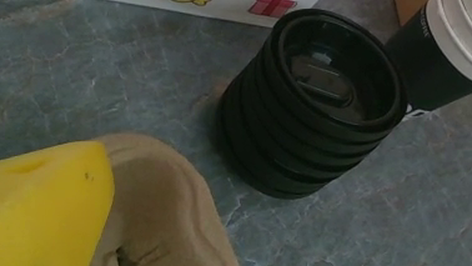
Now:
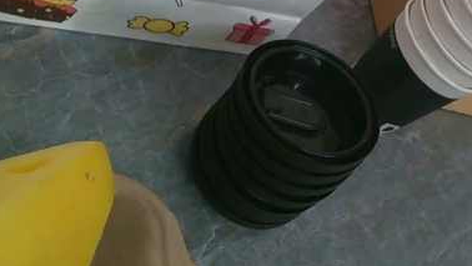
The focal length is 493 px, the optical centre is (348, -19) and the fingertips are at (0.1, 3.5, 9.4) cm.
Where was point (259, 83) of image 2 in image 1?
[286, 52]
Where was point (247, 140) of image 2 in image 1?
[276, 107]
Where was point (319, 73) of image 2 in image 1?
[346, 44]
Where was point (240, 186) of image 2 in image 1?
[267, 155]
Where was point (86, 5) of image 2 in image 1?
out of view
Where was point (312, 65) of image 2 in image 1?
[340, 36]
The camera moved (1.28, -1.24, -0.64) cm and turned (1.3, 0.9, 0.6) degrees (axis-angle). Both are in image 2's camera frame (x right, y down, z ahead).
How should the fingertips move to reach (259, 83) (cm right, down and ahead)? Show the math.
Match in image 1: (286, 52)
Lens distortion: small
Without the rotation = (286, 52) rotated by (-1.3, -0.9, -0.6) degrees = (279, 64)
Parallax in x = 279 - 259 = 20 px
Pixels from centre = 279 - 348 = -69 px
Depth = (focal length * move right - pixels from centre * move ahead) / parallax = (493 * 1.28 - (-69) * (-0.64)) / 20 = (631.04 - 44.16) / 20 = 586.88 / 20 = 29.3 cm
Right of the camera = (x - centre x) * depth / focal length = (259 - 348) * 29.3 / 493 = -5.3 cm
Down from the camera = (y - centre y) * depth / focal length = (83 - (-19)) * 29.3 / 493 = 6.1 cm
Offset = (right, down, depth) - fingertips = (-5.3, 6.1, 29.3) - (0.1, 3.5, 9.4) = (-5.4, 2.6, 19.9) cm
Between the fingers? no
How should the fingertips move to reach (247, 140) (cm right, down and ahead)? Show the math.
Match in image 1: (276, 107)
Lens distortion: small
Without the rotation = (276, 107) rotated by (-1.3, -0.9, -0.6) degrees = (269, 120)
Parallax in x = 269 - 247 = 22 px
Pixels from centre = 269 - 348 = -79 px
Depth = (focal length * move right - pixels from centre * move ahead) / parallax = (493 * 1.28 - (-79) * (-0.64)) / 22 = (631.04 - 50.56) / 22 = 580.48 / 22 = 26.4 cm
Right of the camera = (x - centre x) * depth / focal length = (247 - 348) * 26.4 / 493 = -5.4 cm
Down from the camera = (y - centre y) * depth / focal length = (140 - (-19)) * 26.4 / 493 = 8.5 cm
Offset = (right, down, depth) - fingertips = (-5.4, 8.5, 26.4) - (0.1, 3.5, 9.4) = (-5.5, 5.0, 17.0) cm
Between the fingers? no
